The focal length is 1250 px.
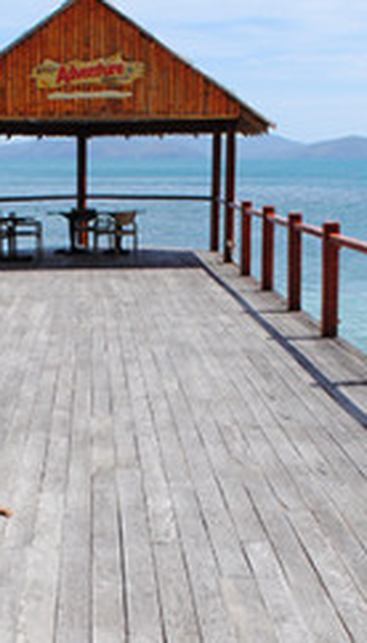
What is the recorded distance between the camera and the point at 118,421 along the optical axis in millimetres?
7316

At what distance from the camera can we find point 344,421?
742 centimetres

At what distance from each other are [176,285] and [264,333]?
168 inches

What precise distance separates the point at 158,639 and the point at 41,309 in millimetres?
9109

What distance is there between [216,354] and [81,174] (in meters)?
11.8

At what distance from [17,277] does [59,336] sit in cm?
571

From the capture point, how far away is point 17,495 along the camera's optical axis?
18.5 ft

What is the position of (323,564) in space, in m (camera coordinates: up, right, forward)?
(-0.92, 0.53, 4.74)

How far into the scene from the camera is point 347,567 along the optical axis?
4.71m

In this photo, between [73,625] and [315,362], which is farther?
[315,362]

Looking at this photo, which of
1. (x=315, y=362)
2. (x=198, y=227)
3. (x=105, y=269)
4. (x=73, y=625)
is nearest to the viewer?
(x=73, y=625)

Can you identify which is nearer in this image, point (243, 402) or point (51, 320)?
point (243, 402)

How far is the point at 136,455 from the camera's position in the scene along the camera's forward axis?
6.45 metres

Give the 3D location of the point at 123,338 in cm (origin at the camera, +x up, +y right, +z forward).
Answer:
(-15, -51, 1076)

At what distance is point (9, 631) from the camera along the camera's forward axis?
397cm

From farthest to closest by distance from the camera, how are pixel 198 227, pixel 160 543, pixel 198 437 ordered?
pixel 198 227
pixel 198 437
pixel 160 543

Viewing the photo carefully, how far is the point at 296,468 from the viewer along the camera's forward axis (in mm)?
6266

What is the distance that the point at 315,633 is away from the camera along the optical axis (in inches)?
158

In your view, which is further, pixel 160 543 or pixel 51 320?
pixel 51 320

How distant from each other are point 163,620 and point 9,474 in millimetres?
2094

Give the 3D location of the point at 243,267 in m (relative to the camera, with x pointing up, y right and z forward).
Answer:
(0.69, 0.76, 16.48)

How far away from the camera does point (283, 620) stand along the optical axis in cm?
413

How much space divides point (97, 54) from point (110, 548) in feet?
48.0
